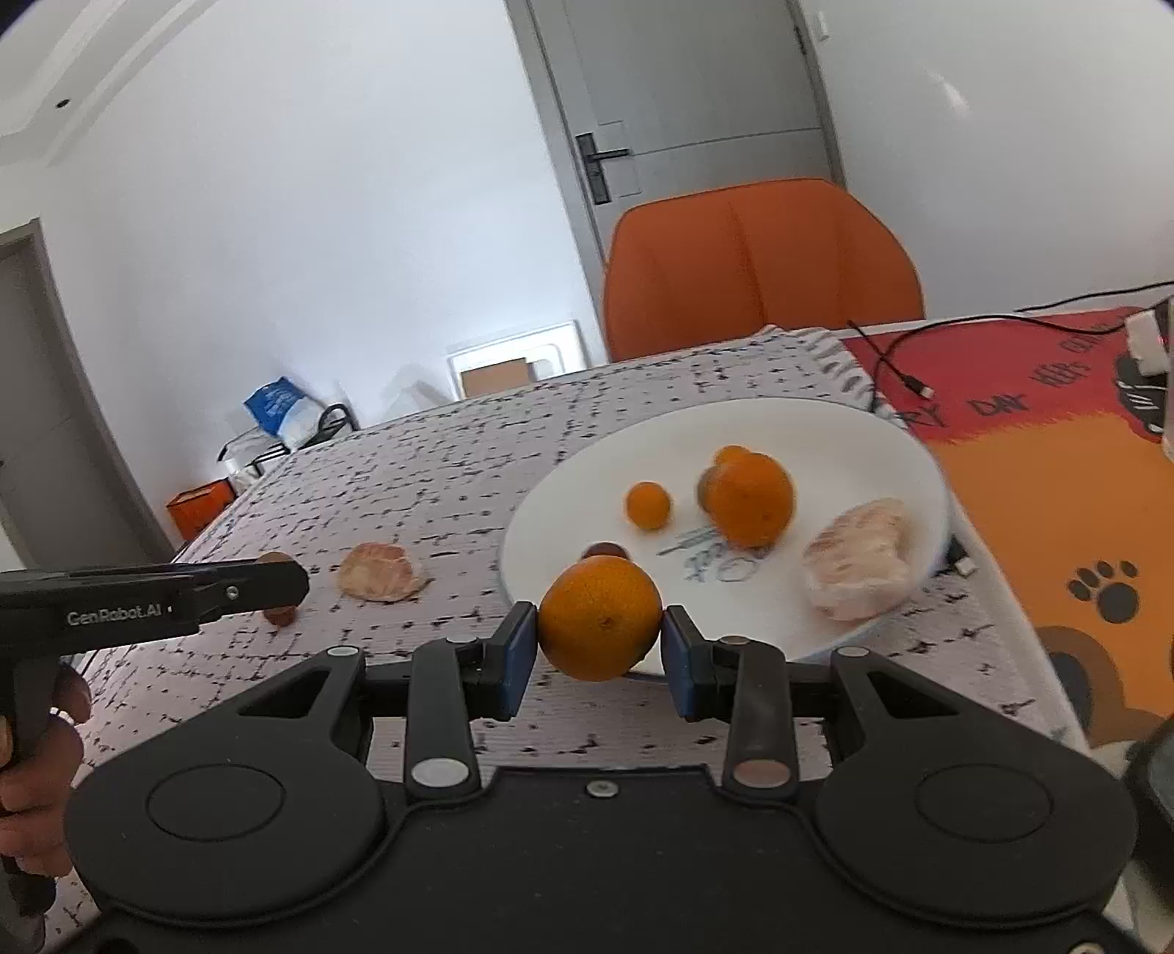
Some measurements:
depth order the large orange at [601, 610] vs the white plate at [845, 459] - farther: the white plate
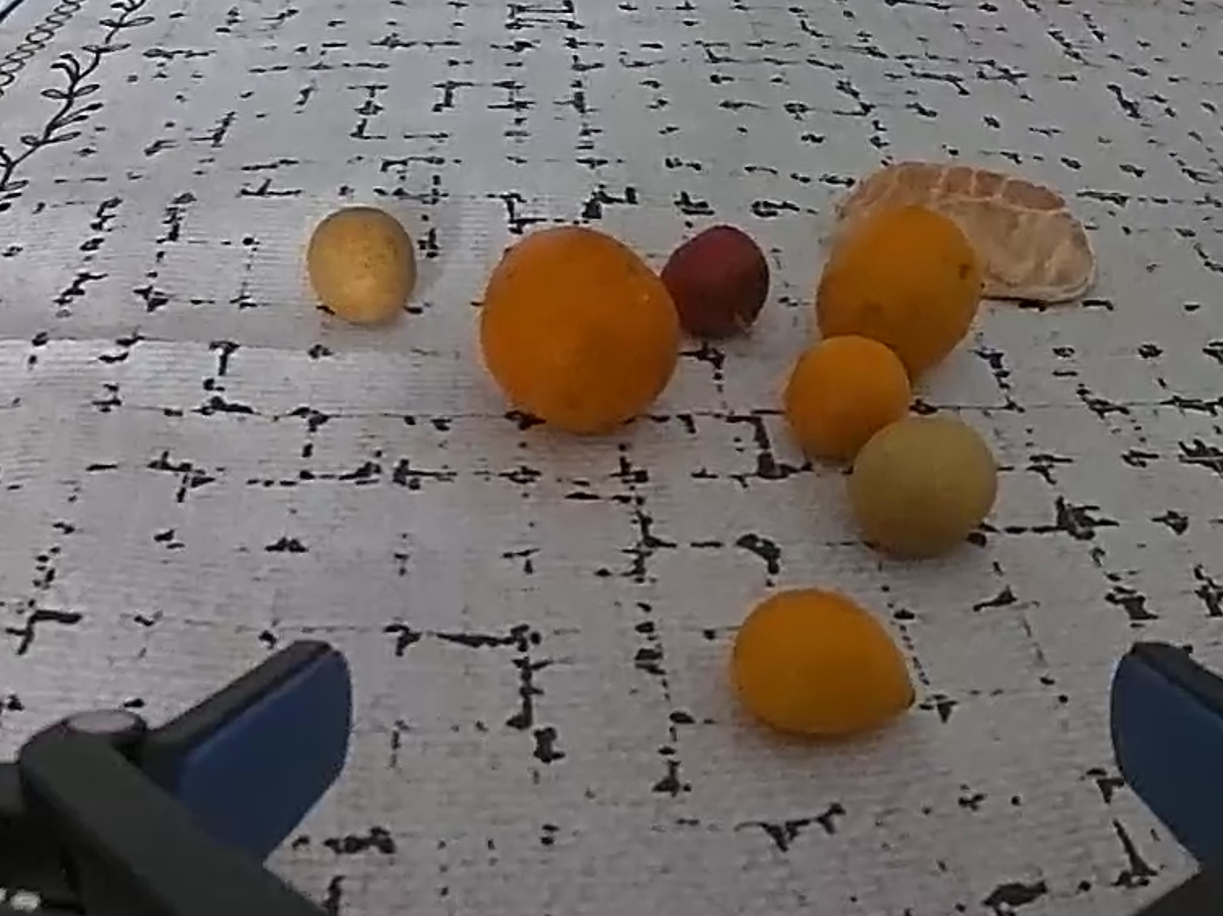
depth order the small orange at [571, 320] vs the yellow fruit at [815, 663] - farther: the small orange
